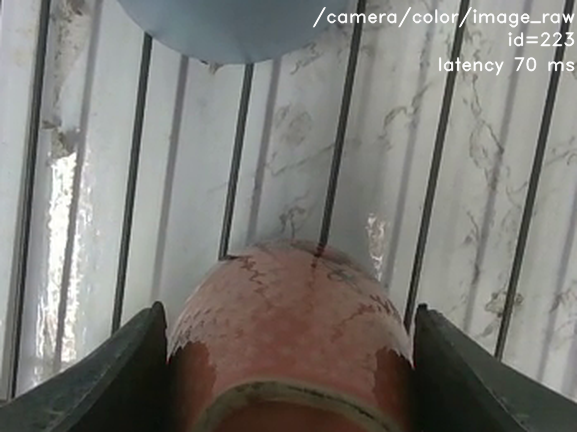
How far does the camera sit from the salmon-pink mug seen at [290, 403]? around 4.4 inches
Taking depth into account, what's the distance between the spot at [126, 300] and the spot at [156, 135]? around 2.3 inches
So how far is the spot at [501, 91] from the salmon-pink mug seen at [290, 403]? around 5.7 inches
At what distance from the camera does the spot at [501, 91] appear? around 8.5 inches
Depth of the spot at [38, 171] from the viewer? around 8.5 inches
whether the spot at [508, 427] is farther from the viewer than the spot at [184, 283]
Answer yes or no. no
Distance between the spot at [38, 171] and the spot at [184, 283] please around 2.4 inches
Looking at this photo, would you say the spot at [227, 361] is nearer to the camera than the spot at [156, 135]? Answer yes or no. yes
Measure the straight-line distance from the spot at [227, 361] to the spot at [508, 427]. around 2.2 inches
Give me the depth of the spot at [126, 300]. around 8.7 inches
